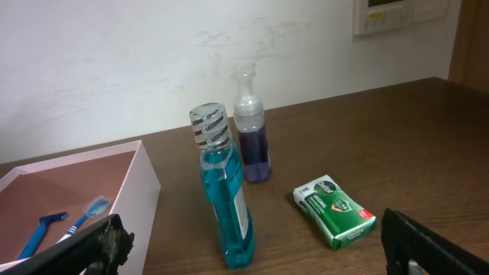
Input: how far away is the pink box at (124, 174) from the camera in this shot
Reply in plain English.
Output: The pink box at (124, 174) sits 0.396 m from the camera.
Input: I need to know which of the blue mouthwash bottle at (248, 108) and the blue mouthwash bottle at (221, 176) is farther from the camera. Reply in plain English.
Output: Checking the blue mouthwash bottle at (248, 108) against the blue mouthwash bottle at (221, 176), the farther from the camera turns out to be the blue mouthwash bottle at (248, 108).
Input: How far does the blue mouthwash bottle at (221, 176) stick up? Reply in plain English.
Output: The blue mouthwash bottle at (221, 176) stands 0.178 m high.
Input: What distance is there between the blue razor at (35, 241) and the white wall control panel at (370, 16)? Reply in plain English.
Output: Going straight from the blue razor at (35, 241) to the white wall control panel at (370, 16) covers 0.720 m.
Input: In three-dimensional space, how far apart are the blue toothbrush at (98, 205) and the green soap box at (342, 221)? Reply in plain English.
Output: From the blue toothbrush at (98, 205) to the green soap box at (342, 221) it is 0.360 m.
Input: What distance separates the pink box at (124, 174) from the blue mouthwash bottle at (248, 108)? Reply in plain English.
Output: The blue mouthwash bottle at (248, 108) lies at a distance from the pink box at (124, 174) of about 0.228 m.
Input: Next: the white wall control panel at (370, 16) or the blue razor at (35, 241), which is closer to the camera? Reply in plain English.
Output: Measured from the camera, the closer of the white wall control panel at (370, 16) and the blue razor at (35, 241) is the blue razor.
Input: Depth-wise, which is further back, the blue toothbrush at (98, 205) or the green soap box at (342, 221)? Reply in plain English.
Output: Checking the blue toothbrush at (98, 205) against the green soap box at (342, 221), the farther from the camera turns out to be the blue toothbrush.
